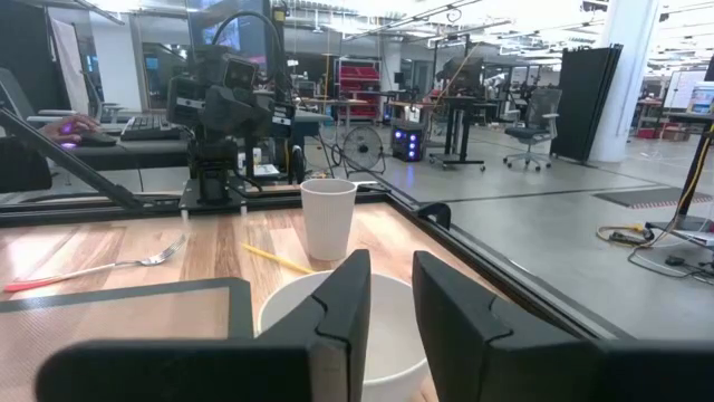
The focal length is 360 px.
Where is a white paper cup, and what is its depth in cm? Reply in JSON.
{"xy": [333, 232], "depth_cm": 53.0}
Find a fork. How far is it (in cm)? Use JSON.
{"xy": [20, 285], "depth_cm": 44.6}
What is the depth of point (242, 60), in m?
0.532
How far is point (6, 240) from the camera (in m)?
0.565
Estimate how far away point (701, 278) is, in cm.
236.5
